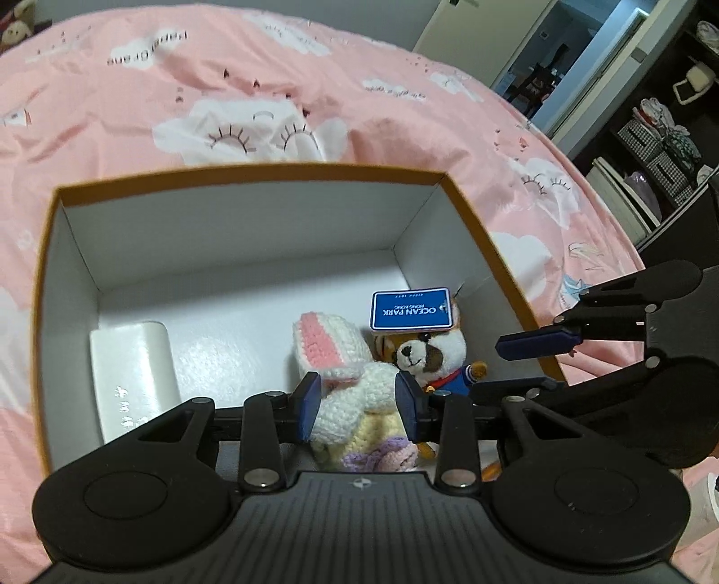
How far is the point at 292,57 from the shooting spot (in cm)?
55.0

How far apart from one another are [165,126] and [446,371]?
0.376 m

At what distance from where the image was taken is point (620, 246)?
63.7cm

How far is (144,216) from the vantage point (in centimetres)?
18.1

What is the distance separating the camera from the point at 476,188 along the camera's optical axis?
13.75 inches

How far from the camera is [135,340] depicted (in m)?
0.190

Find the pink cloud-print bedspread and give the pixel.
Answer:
[135, 103]

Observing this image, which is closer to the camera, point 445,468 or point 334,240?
point 445,468

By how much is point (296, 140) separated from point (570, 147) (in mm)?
2092

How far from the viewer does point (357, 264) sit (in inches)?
13.01

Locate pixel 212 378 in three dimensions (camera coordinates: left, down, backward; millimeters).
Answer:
(110, 59, -226)

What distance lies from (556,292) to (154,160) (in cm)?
44.5

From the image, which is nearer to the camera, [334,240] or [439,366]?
[439,366]

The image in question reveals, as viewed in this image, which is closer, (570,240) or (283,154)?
(283,154)

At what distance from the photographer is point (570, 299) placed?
0.339m

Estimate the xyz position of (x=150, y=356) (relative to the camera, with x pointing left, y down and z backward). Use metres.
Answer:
(0.142, 0.039, -0.192)

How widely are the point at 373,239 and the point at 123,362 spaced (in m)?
0.248

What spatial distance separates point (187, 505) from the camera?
0.047 metres
